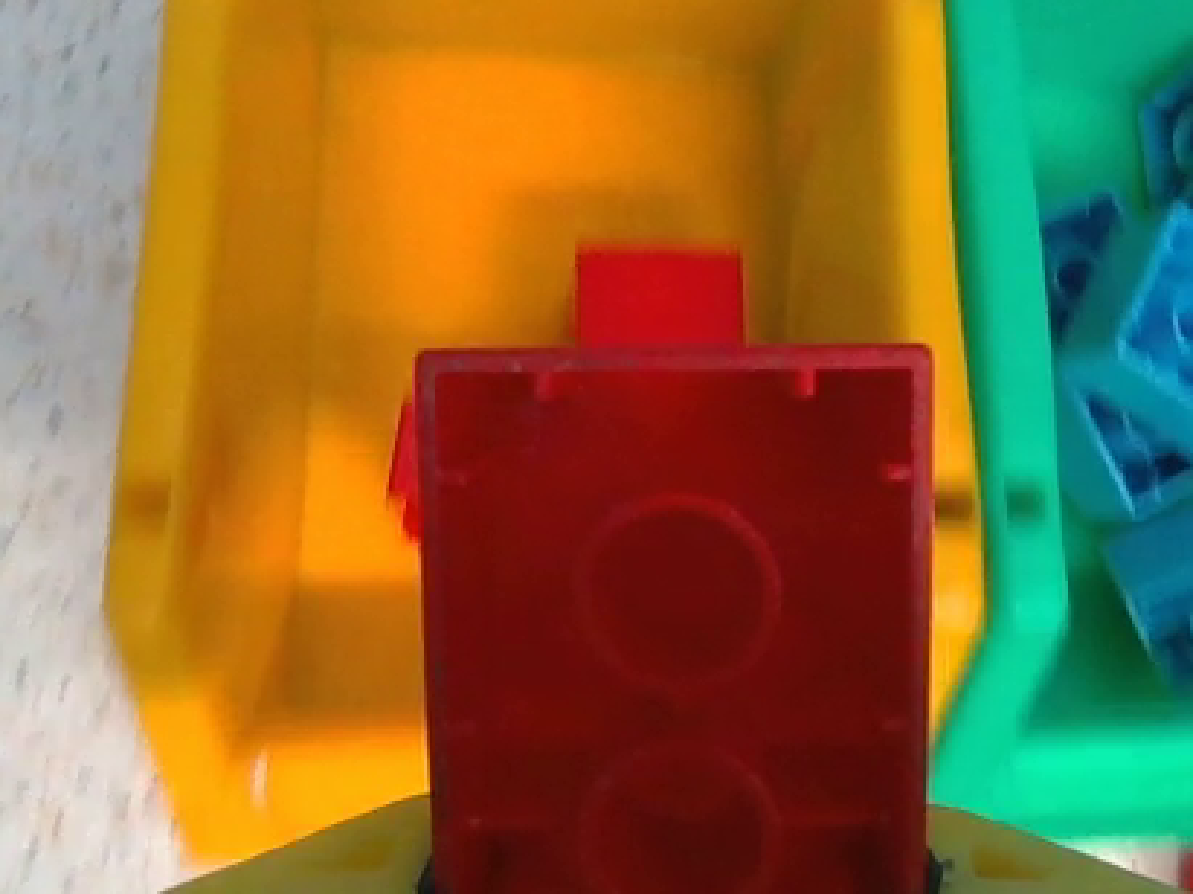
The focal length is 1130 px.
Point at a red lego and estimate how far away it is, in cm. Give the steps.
Location: (677, 596)
Endpoints: (431, 748), (924, 748)
Apparent span = 924 - 431 = 493 px
True span ≈ 3.2 cm
Depth = focal length × true span / apparent span = 1130 × 3.2 / 493 = 7.3 cm
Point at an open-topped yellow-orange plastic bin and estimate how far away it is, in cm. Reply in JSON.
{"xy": [503, 15], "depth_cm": 23.2}
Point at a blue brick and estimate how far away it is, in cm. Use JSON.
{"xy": [1185, 338], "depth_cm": 21.0}
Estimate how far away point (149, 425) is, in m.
0.152
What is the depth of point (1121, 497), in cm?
22.3
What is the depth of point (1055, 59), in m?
0.249
